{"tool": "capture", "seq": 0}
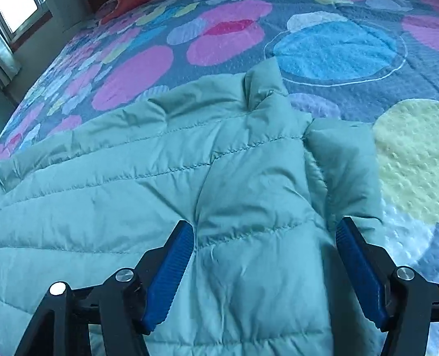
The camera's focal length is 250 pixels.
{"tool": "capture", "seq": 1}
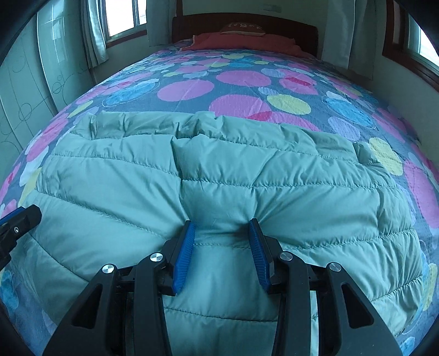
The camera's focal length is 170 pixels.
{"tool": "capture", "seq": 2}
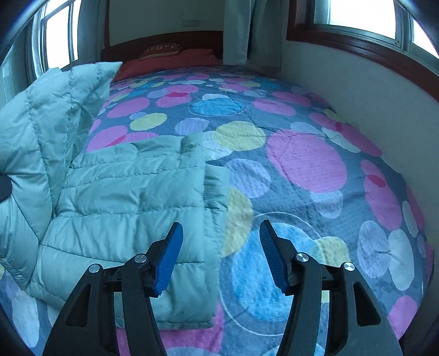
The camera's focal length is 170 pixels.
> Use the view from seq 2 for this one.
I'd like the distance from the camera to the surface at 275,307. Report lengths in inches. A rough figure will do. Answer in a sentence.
Its depth is about 5 inches.
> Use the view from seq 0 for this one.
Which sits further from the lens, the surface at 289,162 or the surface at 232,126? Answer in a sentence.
I think the surface at 232,126.
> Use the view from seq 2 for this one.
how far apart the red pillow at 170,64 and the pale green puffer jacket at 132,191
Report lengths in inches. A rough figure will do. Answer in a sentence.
It comes to 52 inches.
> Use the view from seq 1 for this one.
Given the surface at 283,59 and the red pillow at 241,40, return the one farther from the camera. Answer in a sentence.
The red pillow at 241,40 is the farther one.
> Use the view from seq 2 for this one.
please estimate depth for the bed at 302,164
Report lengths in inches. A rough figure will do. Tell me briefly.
Depth: 10 inches.
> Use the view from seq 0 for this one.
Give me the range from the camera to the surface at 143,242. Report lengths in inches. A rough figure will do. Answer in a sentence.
Its depth is about 6 inches.
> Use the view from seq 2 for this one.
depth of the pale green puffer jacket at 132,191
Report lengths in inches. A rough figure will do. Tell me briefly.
Maybe 7 inches.
